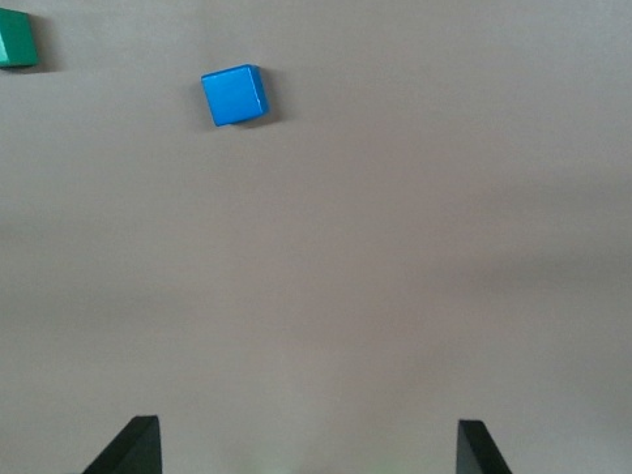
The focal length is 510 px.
Prompt: What's the camera depth reading for the spot at (529, 385)?
Response: Around 63.2 cm.

Prompt: Checking: how far is the spot at (542, 256) from my camera right now?
Response: Around 57.8 cm.

Prompt: How far from the camera would you say the spot at (133, 126) is?
Response: Around 56.2 cm.

Prompt: Which of these is closer to the viewer: the spot at (11, 246) or the spot at (607, 128)?
Response: The spot at (607, 128).

Prompt: Say whether the spot at (457, 372) is located less than 100 cm from the camera that shot this.
Response: Yep.

